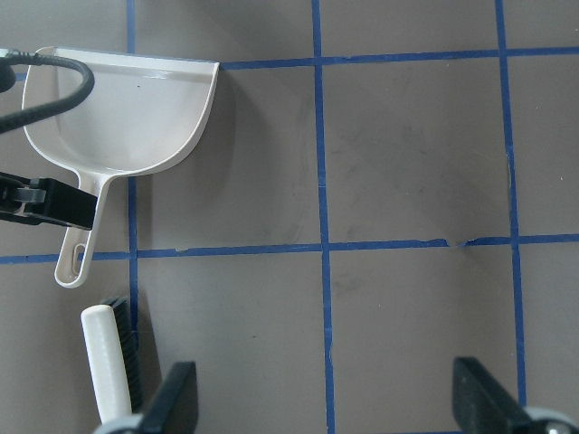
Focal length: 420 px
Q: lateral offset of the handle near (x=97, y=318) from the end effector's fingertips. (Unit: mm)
Left 234mm
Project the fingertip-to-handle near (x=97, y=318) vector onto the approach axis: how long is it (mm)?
About 311mm
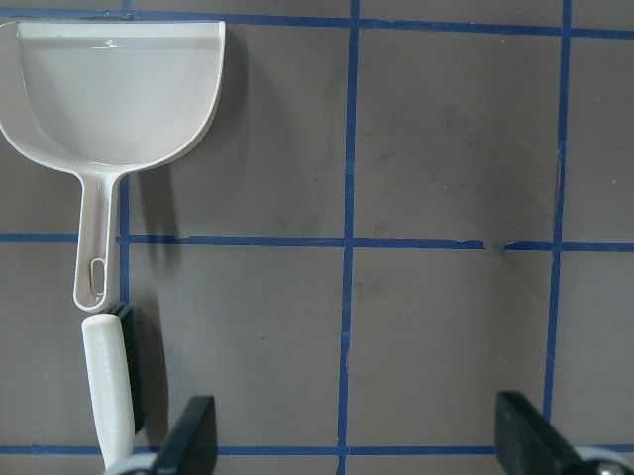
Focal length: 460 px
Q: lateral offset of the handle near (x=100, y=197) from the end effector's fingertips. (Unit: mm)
Left 224mm
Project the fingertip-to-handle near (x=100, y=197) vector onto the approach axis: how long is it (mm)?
About 291mm
